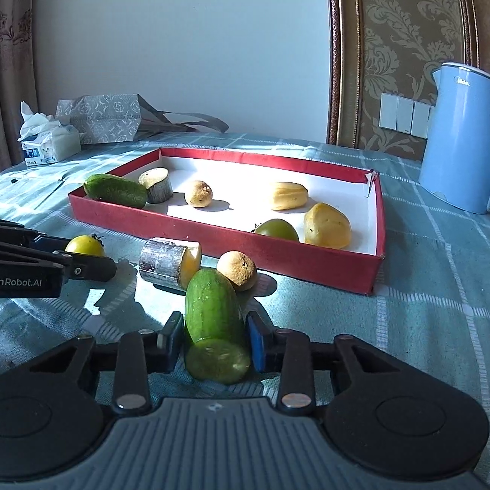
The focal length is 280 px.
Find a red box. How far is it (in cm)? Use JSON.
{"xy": [341, 269], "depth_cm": 18.3}
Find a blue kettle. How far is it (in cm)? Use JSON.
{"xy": [447, 172], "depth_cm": 31.7}
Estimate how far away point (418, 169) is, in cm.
45.3
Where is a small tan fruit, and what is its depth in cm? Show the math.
Location: (236, 266)
Edge pixels: (224, 254), (253, 285)
Span in the image = sqrt((253 - 224)^2 + (285 - 254)^2) = 42 px
Real span ≈ 3.0 cm
Distance from the camera = focal length * real span / span in the image = 280 * 3.0 / 42 = 20.0 cm
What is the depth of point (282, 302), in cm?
18.8
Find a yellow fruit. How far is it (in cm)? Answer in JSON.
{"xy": [326, 225], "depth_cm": 22.5}
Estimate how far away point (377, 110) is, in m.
0.547
